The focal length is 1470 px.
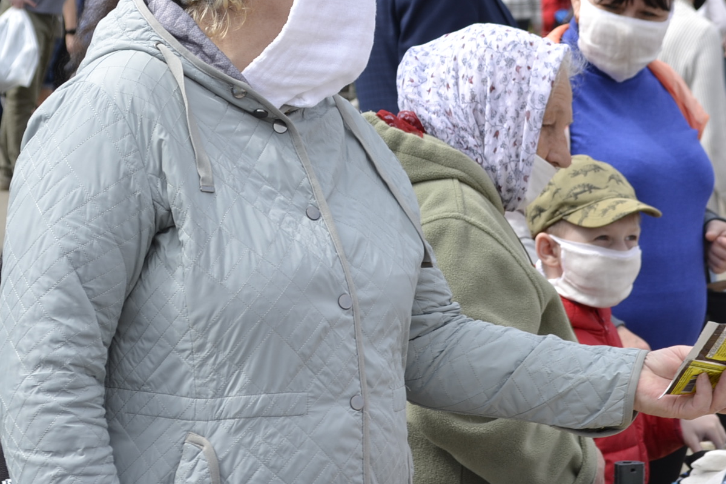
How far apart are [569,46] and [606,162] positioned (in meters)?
0.34

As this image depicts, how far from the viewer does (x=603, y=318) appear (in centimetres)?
341

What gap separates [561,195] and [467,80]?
487 millimetres

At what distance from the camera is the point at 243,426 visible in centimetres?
187

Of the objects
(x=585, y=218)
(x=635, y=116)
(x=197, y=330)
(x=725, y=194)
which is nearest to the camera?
(x=197, y=330)

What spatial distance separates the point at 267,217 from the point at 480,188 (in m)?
0.94

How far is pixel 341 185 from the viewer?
80.8 inches

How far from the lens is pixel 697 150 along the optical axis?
163 inches

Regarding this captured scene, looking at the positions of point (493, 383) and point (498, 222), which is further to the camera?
point (498, 222)

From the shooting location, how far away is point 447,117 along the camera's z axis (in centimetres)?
301

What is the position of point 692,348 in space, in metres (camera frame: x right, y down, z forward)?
(0.47, 0.15, 2.09)

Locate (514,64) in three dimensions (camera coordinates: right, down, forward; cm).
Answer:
(32, -37, 305)

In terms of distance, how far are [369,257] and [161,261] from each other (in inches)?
11.7

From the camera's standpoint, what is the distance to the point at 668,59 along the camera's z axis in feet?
21.1

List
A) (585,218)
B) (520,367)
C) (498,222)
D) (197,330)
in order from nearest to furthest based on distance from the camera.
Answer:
(197,330) < (520,367) < (498,222) < (585,218)

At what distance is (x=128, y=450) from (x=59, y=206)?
325 millimetres

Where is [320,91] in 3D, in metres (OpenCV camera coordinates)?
(-0.06, -0.21, 2.03)

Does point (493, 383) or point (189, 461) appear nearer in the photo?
point (189, 461)

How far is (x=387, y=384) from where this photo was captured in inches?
80.3

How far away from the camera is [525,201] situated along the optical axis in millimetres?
3155

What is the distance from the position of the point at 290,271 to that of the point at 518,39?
1357mm

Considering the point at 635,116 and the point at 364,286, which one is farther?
the point at 635,116

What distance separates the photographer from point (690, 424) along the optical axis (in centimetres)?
346
